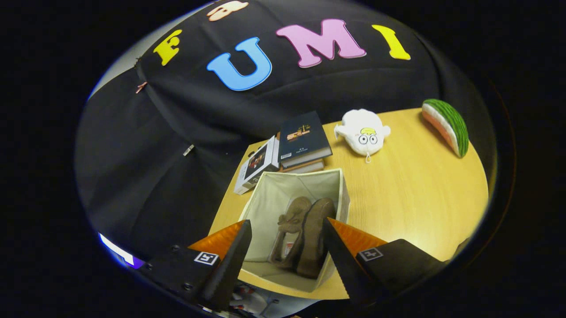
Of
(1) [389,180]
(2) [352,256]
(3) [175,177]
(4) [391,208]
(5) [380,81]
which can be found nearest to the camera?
(2) [352,256]

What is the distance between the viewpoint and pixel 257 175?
0.51m

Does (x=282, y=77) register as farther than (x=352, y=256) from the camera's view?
Yes

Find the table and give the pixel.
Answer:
(411,202)

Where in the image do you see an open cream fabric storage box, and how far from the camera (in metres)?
[267,200], 0.373 metres

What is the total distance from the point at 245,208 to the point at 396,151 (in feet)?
1.68

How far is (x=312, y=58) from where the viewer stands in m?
0.49

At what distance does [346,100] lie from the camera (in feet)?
2.10

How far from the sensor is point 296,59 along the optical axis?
506 mm

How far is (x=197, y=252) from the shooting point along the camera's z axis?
2.56 inches

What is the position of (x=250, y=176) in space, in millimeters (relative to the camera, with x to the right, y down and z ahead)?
(-140, 52, 545)

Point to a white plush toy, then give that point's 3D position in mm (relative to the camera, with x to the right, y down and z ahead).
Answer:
(363,132), at (244, -118, 406)

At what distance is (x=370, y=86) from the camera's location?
54.8cm

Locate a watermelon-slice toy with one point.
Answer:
(446, 125)

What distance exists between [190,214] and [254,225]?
782 mm

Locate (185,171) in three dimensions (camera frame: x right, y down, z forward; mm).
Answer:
(-737, 57, 865)

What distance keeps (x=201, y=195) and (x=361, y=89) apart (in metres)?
1.27

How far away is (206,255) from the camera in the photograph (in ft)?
0.21

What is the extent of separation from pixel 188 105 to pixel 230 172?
25.84 inches

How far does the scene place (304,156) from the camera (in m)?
0.43

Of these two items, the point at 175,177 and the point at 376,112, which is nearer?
the point at 376,112
